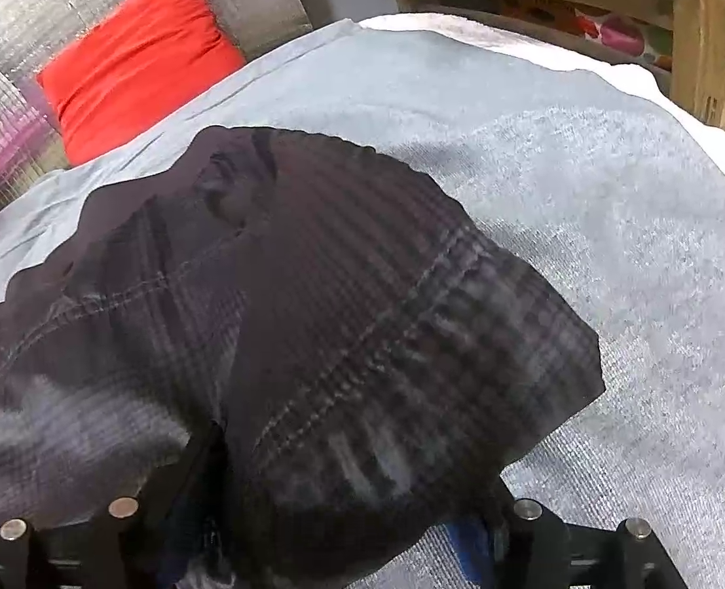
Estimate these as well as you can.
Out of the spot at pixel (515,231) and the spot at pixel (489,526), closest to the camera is the spot at pixel (489,526).
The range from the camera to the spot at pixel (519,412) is 89 mm.
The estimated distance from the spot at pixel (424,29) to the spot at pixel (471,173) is 312 mm.
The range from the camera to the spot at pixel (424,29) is 397 mm.
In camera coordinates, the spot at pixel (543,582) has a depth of 52 mm.
